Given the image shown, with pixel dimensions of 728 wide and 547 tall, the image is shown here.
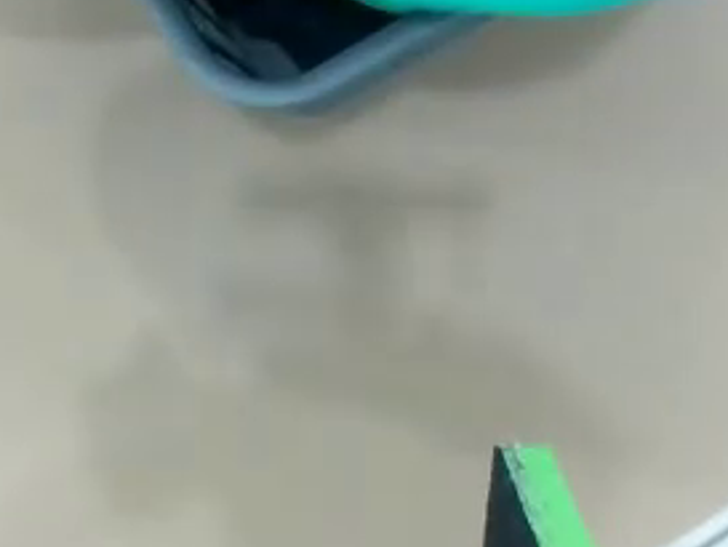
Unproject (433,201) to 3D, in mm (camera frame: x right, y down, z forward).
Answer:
(25, -25, 340)

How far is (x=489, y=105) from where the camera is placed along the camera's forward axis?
0.340 m

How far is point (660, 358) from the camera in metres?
0.352

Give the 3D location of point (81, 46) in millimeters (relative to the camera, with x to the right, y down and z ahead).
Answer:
(-97, -80, 324)

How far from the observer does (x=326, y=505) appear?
13.45 inches

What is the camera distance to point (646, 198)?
13.72 inches

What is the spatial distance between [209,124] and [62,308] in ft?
0.270

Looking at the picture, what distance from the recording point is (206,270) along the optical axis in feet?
1.091

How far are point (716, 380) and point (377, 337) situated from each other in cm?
13.3

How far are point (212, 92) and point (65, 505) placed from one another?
6.16 inches

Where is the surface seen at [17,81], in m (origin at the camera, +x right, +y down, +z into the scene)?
(-0.120, -0.068, 0.322)

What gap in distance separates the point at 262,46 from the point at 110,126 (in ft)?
0.196

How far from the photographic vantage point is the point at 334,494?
34.2 centimetres

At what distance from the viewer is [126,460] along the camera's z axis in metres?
0.333

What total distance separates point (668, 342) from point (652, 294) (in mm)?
19

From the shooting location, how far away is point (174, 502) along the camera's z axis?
1.101 ft

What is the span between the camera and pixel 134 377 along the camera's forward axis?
332 mm

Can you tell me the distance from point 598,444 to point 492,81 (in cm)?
13.7
